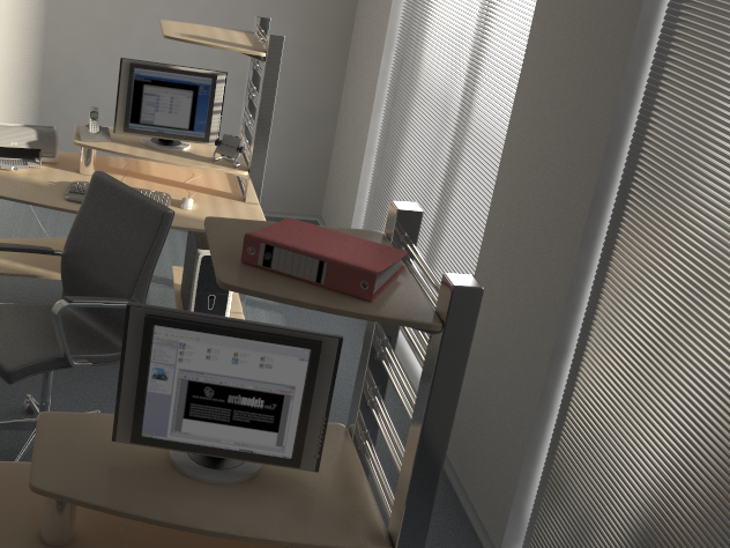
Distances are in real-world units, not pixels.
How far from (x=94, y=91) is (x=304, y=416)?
177 inches

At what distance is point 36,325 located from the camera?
3.87 meters

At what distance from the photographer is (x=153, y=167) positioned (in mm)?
5233

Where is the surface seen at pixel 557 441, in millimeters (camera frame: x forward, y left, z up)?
(3696, -678, -587)

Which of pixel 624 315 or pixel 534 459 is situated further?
pixel 534 459

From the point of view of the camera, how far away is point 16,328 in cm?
379

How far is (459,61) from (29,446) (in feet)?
8.61

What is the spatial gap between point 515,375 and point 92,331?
5.37 feet

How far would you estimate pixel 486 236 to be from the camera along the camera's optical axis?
4.25m

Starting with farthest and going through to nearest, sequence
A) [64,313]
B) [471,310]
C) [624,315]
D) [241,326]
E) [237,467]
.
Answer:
[64,313]
[624,315]
[237,467]
[241,326]
[471,310]

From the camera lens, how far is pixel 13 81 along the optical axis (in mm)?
6289

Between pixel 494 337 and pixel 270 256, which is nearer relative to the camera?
pixel 270 256

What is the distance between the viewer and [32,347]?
12.1 ft

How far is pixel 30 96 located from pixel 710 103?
4668mm

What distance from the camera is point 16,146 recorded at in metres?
4.90

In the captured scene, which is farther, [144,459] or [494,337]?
[494,337]

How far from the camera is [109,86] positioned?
6.44m

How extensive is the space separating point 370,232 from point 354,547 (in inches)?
30.8

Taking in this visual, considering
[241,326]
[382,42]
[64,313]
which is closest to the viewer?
[241,326]

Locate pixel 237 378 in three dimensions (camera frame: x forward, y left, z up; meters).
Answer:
(2.47, 0.31, -0.25)

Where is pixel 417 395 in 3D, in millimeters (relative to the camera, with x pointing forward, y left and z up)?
(2360, -119, -276)

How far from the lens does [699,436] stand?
290 cm

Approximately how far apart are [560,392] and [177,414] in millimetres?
1661
